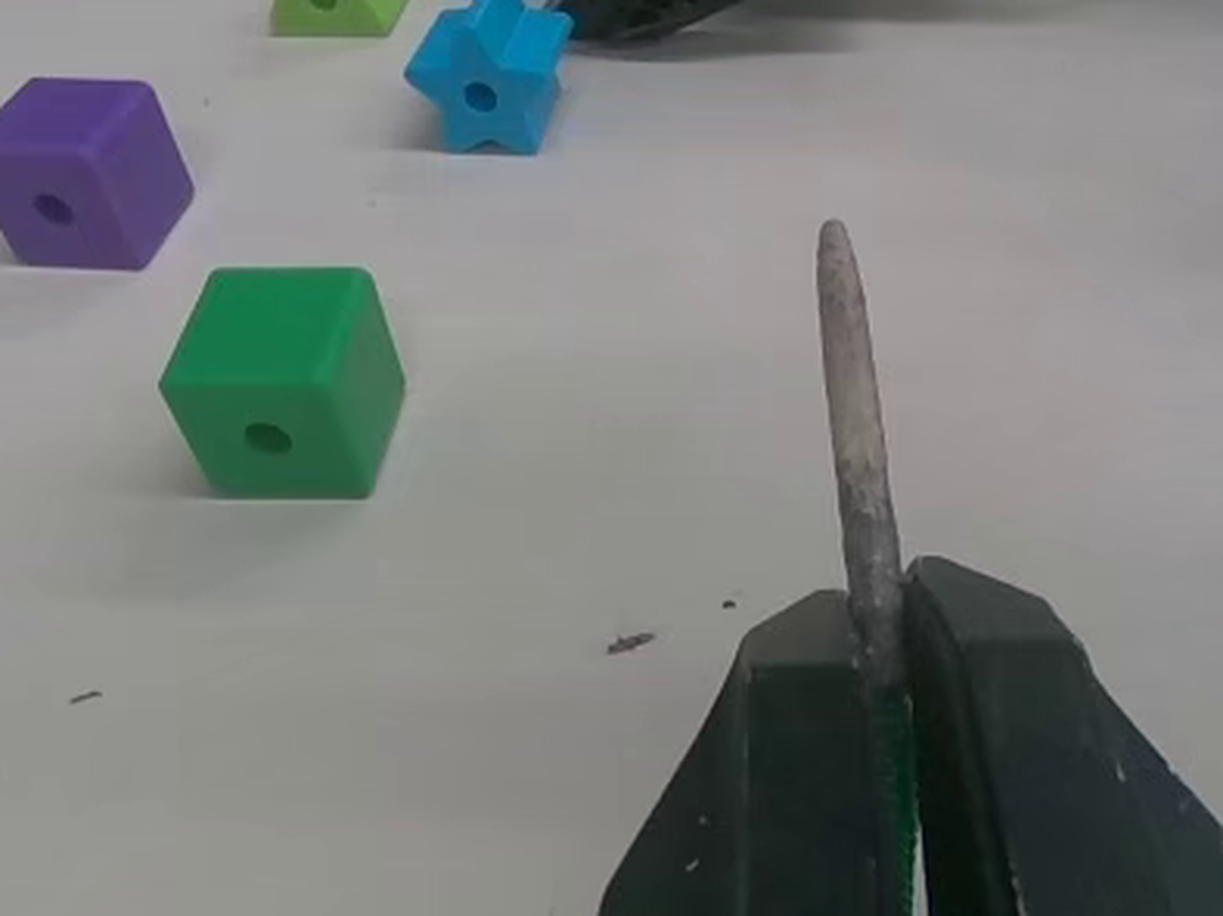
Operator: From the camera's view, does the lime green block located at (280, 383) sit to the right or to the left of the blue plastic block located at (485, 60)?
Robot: left
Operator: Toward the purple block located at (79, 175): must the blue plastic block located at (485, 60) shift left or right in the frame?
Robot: left
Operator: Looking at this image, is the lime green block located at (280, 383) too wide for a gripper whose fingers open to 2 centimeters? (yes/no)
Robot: Yes
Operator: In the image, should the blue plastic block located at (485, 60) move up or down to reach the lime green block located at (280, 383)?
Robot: down
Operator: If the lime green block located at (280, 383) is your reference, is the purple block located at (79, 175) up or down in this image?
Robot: up
